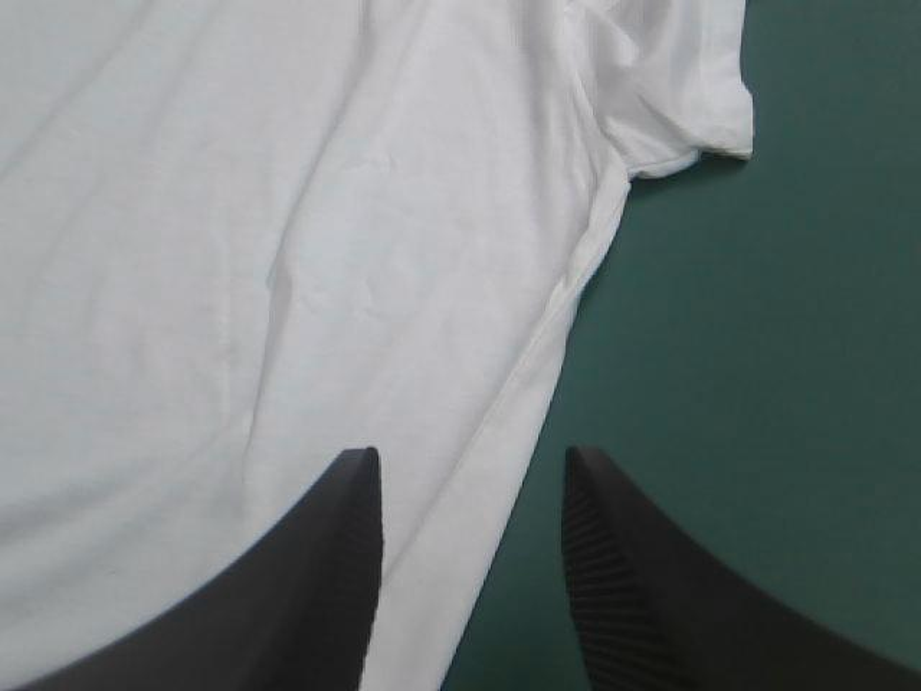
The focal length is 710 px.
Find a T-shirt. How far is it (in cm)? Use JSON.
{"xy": [308, 229], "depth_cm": 32.6}
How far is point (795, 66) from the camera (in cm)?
35.8
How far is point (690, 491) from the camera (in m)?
0.271
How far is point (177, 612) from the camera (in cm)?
7.3
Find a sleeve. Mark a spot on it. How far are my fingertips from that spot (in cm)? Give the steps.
Where the fingertips would meet: at (466, 498), depth ≈ 12.2 cm
Sleeve: at (656, 61), depth ≈ 36.4 cm
Forward = object depth - fingertip depth = 36.4 - 12.2 = 24.2 cm
Right of the fingertips ≈ 9.9 cm
Down from the fingertips ≈ -16.0 cm
Total distance = √(forward² + right² + down²) = √(24.2² + 9.9² + (-16.0)²) = 30.7 cm
